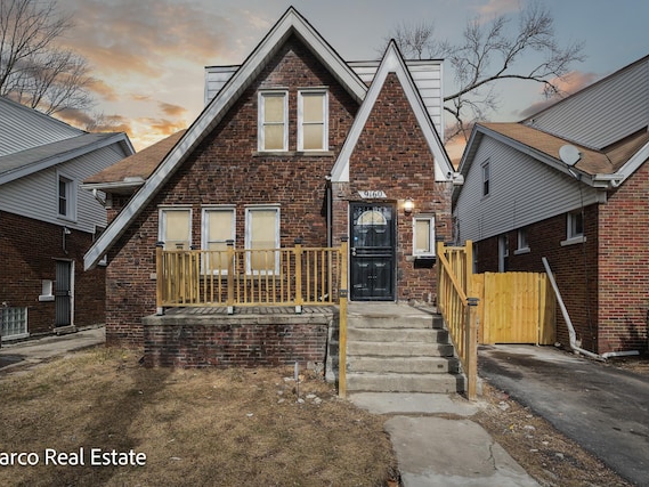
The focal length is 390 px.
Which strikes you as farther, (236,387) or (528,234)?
(528,234)

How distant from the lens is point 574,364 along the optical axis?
28.8 ft

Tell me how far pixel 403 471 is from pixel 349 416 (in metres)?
1.41

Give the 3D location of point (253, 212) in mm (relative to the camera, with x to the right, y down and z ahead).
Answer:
(-1831, -797, 10096)

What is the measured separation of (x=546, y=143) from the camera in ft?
43.4

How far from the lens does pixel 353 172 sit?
9134mm

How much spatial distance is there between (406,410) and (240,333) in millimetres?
3281

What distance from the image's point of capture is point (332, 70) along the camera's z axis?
10.0m

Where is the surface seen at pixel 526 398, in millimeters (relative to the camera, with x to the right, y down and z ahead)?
(3102, 2387, 6159)

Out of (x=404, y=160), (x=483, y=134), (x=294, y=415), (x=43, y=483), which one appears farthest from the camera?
(x=483, y=134)

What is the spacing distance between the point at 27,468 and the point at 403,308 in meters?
6.38

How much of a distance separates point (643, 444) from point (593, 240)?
20.0 feet

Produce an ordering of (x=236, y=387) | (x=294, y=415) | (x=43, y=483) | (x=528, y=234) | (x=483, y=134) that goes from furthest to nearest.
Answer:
(x=483, y=134), (x=528, y=234), (x=236, y=387), (x=294, y=415), (x=43, y=483)

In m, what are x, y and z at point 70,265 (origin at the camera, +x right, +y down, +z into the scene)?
(-9.72, 0.82, 14.73)

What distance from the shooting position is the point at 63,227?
14.3 metres

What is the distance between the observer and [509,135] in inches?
562

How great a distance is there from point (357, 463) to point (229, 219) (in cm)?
736

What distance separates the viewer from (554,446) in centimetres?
455

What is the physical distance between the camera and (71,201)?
48.5 ft

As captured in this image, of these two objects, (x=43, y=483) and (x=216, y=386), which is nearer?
(x=43, y=483)

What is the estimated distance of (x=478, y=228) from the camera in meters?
17.6

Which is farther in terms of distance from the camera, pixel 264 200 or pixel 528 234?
pixel 528 234

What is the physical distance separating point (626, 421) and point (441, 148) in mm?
6068
